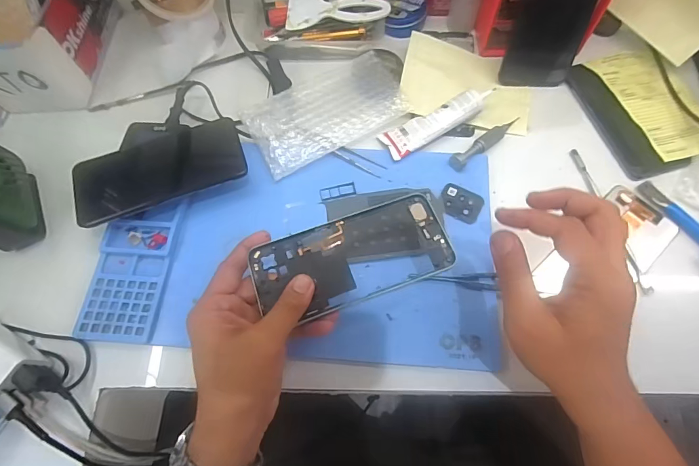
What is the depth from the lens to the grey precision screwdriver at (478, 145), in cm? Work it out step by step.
Edge pixels: (451, 167), (515, 119)
Physical span across the view: about 8.7 cm
Apparent span = sqrt((515 - 451)^2 + (167 - 119)^2) = 80 px
Focal length: about 390 px
Depth = focal length * physical span / apparent span = 390 * 8.7 / 80 = 42.4 cm
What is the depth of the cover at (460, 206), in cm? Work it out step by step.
Edge pixels: (440, 194), (480, 212)
Physical span across the view: about 4.4 cm
Apparent span = sqrt((480 - 440)^2 + (212 - 194)^2) = 44 px
Depth = focal length * physical span / apparent span = 390 * 4.4 / 44 = 39.0 cm
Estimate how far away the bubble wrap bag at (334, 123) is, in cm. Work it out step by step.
Edge pixels: (252, 138), (401, 68)
Physical span across the view: about 18.4 cm
Apparent span = sqrt((401 - 252)^2 + (138 - 68)^2) = 165 px
Depth = focal length * physical span / apparent span = 390 * 18.4 / 165 = 43.5 cm
